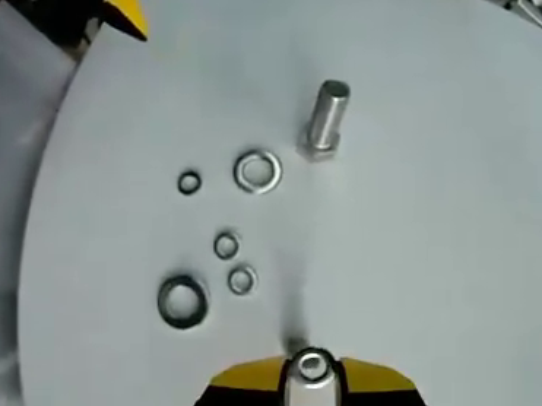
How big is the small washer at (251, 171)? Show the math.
Real size ~ 3.4 cm
Endpoints: (234, 171), (281, 171)
Apparent size = 281 - 234 = 47 px
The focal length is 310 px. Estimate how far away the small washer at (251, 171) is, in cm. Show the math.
Depth = focal length * real size / apparent size = 310 * 3.4 / 47 = 22.4 cm
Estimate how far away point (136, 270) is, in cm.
19.0
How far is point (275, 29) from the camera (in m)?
0.274
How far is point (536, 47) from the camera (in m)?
0.360
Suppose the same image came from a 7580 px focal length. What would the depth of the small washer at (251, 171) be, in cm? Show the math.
Depth = focal length * real size / apparent size = 7580 * 3.4 / 47 = 548.3 cm
